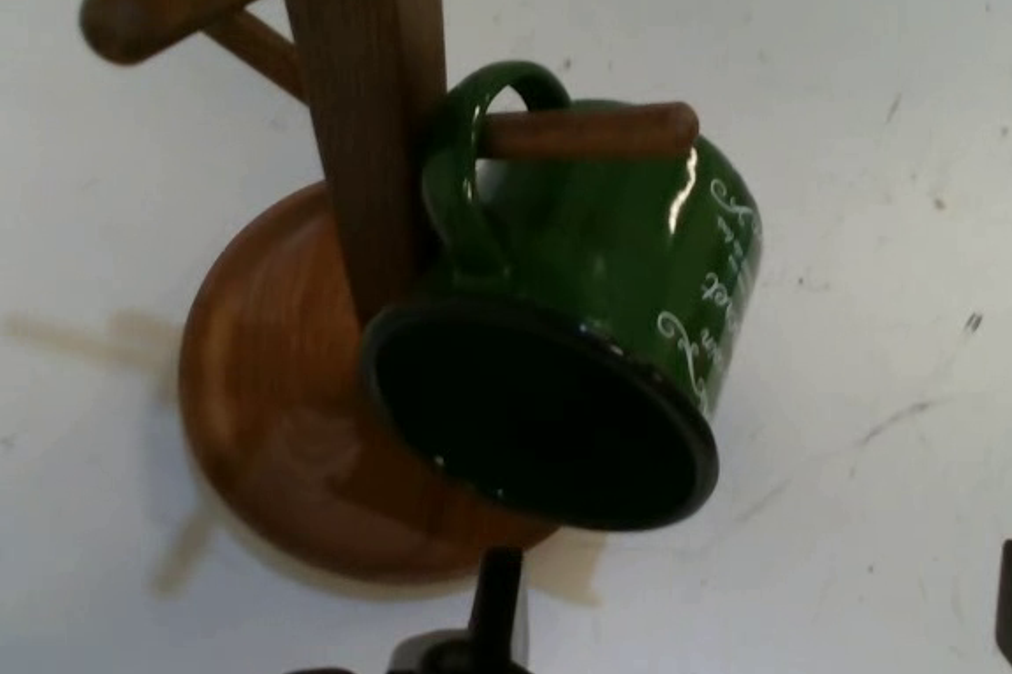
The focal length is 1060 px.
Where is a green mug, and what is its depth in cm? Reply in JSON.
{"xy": [550, 296], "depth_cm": 22.5}
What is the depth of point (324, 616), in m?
0.332
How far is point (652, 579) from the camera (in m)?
0.342
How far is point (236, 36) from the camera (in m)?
0.231
